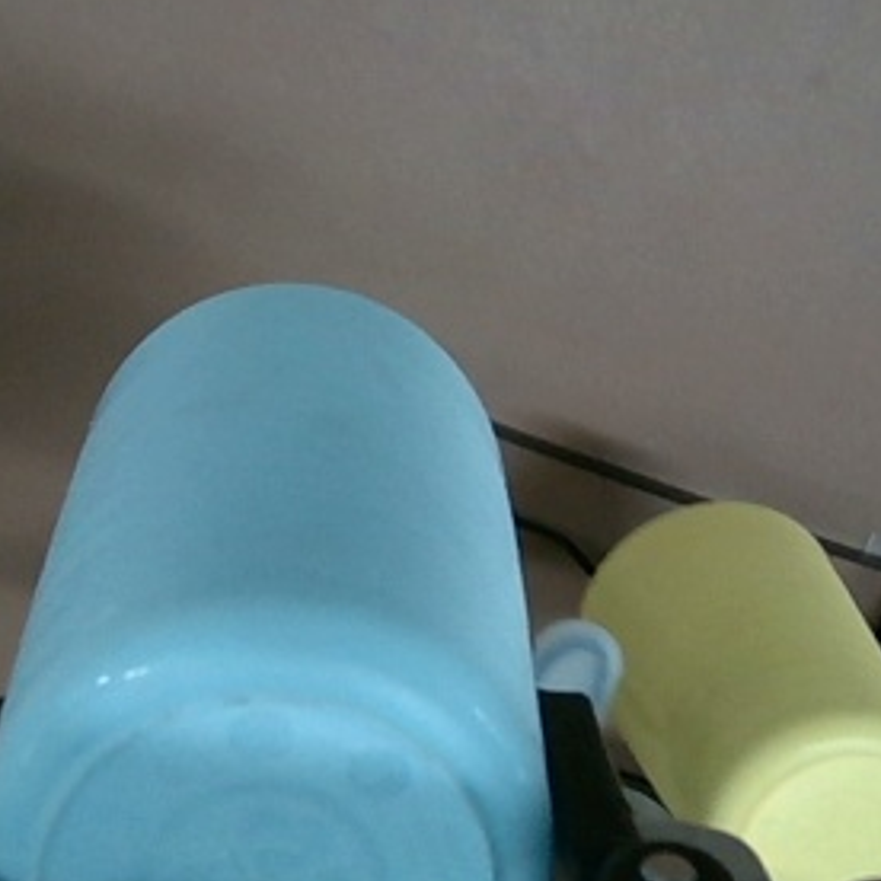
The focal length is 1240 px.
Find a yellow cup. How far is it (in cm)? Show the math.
Location: (767, 716)
Opposite edges: (648, 775), (877, 647)
Size in the image = sqrt((877 - 648)**2 + (775 - 647)**2) = 262 px
Real size ~ 6.5 cm
Distance from the camera = focal length * real size / size in the image = 1240 * 6.5 / 262 = 30.8 cm
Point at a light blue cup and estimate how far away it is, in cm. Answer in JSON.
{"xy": [263, 812], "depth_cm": 11.4}
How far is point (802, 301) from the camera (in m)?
0.418
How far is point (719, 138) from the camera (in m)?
0.400
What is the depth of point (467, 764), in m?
0.115
